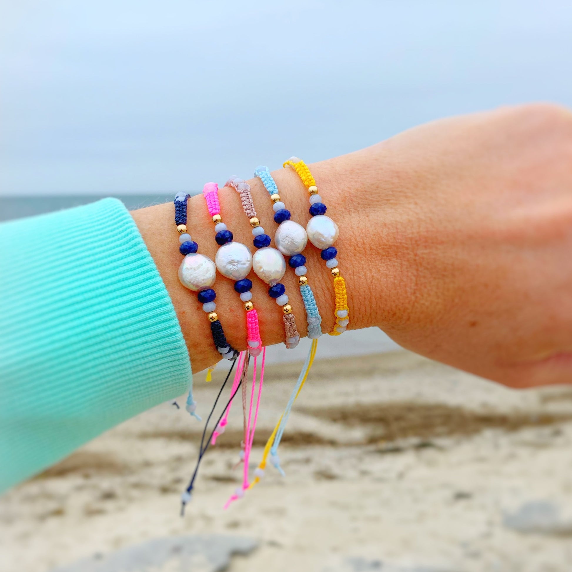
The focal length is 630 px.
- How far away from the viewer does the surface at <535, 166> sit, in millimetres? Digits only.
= 192
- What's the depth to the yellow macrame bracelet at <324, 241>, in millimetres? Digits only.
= 191
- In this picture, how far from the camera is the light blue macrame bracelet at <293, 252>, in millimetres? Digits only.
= 192
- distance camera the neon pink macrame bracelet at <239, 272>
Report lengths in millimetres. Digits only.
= 188
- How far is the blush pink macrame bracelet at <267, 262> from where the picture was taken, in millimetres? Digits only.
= 189
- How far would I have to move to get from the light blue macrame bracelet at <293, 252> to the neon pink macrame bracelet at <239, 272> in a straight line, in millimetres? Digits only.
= 18
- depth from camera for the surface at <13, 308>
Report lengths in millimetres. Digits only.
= 171
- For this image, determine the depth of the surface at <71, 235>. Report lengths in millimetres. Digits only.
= 181
